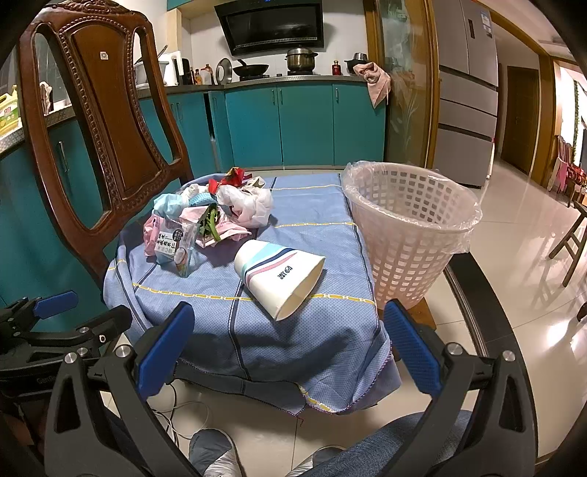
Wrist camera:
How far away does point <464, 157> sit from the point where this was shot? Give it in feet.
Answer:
4.5
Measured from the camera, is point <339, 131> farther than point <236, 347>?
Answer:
yes
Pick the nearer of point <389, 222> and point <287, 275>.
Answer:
point <287, 275>
